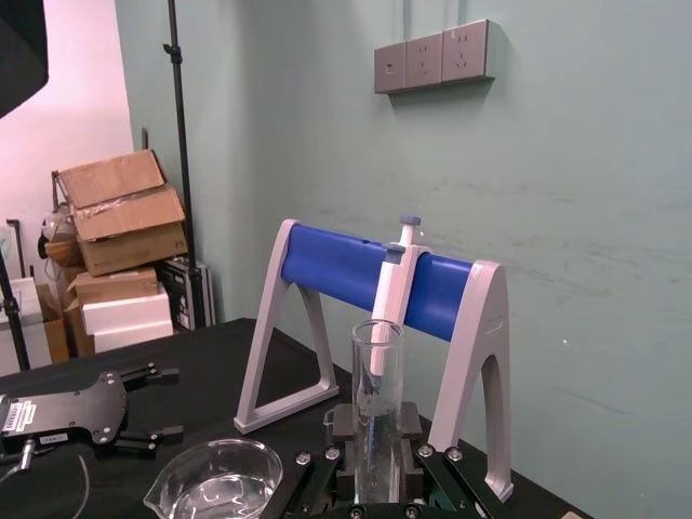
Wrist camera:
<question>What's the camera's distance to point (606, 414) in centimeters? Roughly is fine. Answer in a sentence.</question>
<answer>The depth is 67 centimetres.</answer>
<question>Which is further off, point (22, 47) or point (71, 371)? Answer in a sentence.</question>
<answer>Point (22, 47) is the more distant one.</answer>
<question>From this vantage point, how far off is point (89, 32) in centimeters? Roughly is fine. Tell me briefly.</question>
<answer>About 224 centimetres from the camera.</answer>
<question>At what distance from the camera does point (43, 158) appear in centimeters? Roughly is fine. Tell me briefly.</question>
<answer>225 centimetres.</answer>
